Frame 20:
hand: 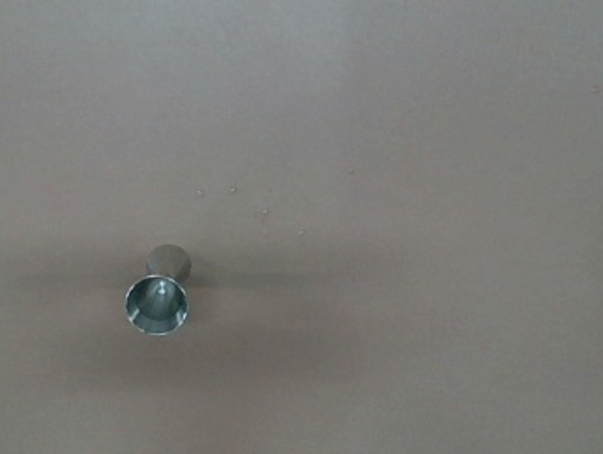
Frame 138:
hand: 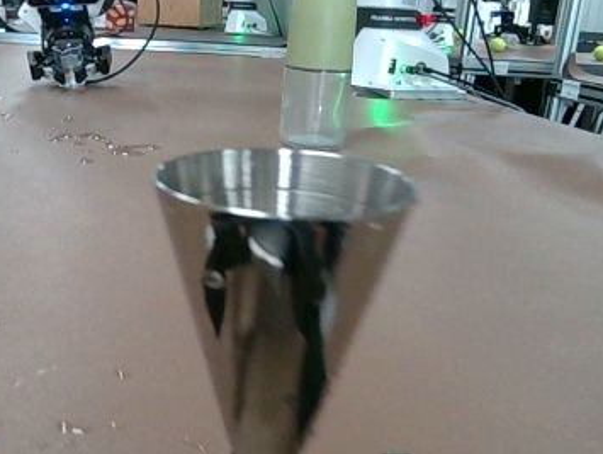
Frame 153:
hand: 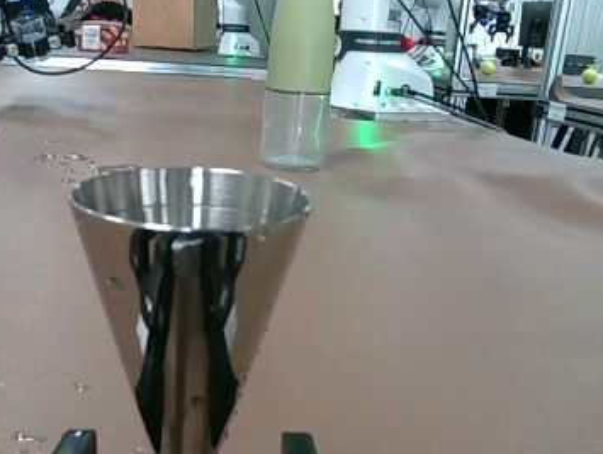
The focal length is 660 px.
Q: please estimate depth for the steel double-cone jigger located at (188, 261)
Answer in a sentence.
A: The depth of the steel double-cone jigger located at (188, 261) is 0.111m.
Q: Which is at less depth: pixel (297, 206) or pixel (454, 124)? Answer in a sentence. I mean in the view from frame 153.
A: Of pixel (297, 206) and pixel (454, 124), the camera is closer to pixel (297, 206).
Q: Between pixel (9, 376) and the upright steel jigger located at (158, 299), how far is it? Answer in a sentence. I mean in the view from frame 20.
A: The estimated distance from pixel (9, 376) to the upright steel jigger located at (158, 299) is 0.209m.
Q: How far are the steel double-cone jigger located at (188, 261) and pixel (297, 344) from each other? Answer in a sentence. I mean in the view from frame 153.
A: The distance separating the steel double-cone jigger located at (188, 261) and pixel (297, 344) is roughly 0.218m.
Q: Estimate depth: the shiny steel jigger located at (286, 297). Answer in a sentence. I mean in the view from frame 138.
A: Measured from the camera, the shiny steel jigger located at (286, 297) is 0.106m away.
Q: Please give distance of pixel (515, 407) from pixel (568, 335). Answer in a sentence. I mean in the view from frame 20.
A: As the crow flies, pixel (515, 407) to pixel (568, 335) is 0.087m.
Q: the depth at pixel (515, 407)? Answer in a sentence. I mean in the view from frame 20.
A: The scene depth at pixel (515, 407) is 0.679m.
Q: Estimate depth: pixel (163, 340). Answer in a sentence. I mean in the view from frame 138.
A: The picture puts pixel (163, 340) at a depth of 0.285m.
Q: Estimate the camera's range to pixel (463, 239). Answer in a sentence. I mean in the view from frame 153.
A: In camera coordinates, pixel (463, 239) has a depth of 0.518m.
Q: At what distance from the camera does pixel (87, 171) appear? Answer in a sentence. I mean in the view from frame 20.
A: From the look of it, pixel (87, 171) is 0.574m from the camera.
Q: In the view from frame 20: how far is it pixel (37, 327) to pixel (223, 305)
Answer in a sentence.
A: Between pixel (37, 327) and pixel (223, 305), the distance is 0.177m.
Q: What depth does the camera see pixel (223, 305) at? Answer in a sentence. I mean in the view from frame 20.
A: The depth of pixel (223, 305) is 0.617m.
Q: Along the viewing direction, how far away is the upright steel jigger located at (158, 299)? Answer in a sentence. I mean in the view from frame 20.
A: The distance between the lens and the upright steel jigger located at (158, 299) is 0.515m.
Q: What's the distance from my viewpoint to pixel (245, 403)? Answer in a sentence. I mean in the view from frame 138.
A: The camera is separated from pixel (245, 403) by 0.120m.
